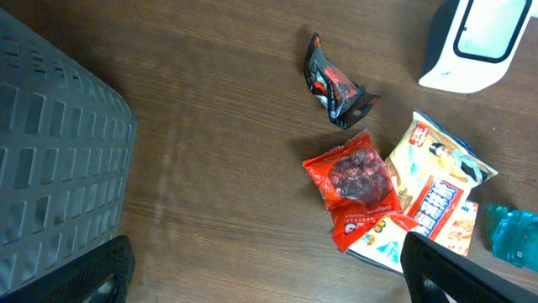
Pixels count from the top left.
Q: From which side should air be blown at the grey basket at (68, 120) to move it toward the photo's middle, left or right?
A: Left.
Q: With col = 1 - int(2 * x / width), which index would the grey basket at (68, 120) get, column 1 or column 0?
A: Column 1.
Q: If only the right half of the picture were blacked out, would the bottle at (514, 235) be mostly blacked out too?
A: Yes.
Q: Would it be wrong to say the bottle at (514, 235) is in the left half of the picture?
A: Yes.
